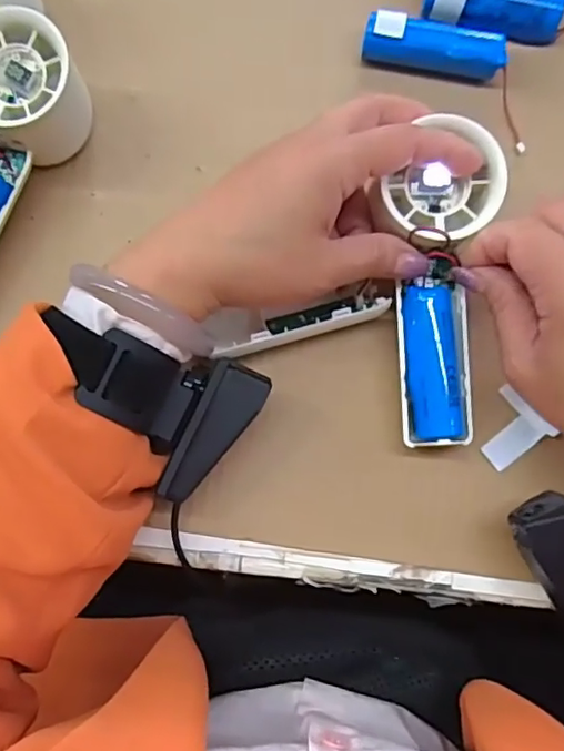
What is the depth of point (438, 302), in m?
0.290
